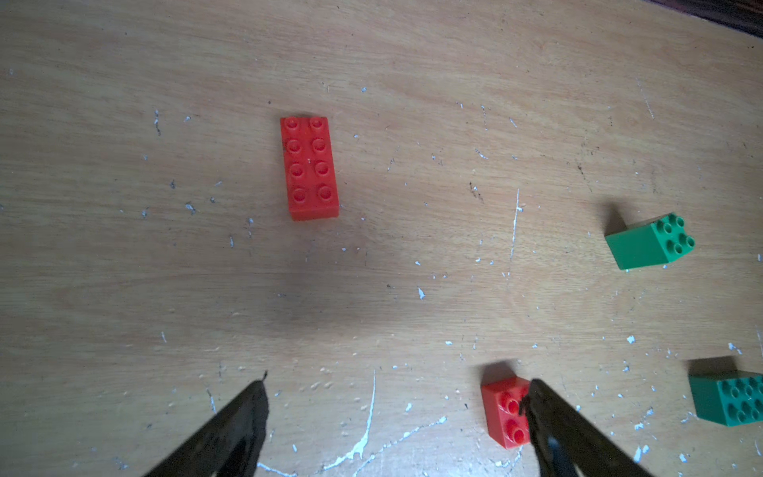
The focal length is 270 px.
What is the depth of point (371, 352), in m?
0.182
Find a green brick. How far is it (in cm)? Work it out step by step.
Pixel: (655, 242)
Edges: (645, 224), (657, 264)
Apparent size = sqrt((657 - 645)**2 + (264 - 224)**2) = 42 px
Actual size ~ 3.2 cm
Depth = focal length * actual size / apparent size = 270 * 3.2 / 42 = 20.6 cm
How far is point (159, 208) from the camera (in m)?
0.172
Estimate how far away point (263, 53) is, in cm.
21.1
